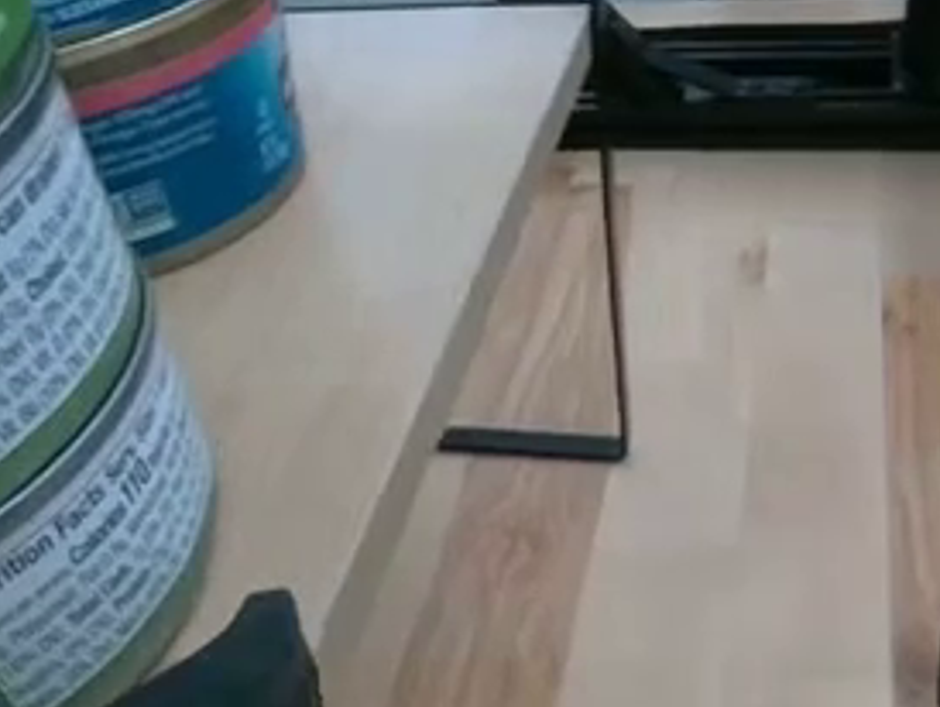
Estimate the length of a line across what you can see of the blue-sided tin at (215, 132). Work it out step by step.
Actual size ≈ 4.1 cm
Endpoints: (167, 16), (254, 225)
Size in pixels = √((254 - 167)² + (225 - 16)²) = 226 px
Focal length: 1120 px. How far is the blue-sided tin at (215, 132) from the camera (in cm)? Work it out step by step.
Distance from the camera = focal length · actual size / size in pixels = 1120 · 4.1 / 226 = 20.3 cm
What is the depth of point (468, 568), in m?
0.341
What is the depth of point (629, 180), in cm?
50.3
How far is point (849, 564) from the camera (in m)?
0.325
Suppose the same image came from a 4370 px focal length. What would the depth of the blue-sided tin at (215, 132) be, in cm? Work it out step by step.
Distance from the camera = focal length · actual size / size in pixels = 4370 · 4.1 / 226 = 79.3 cm
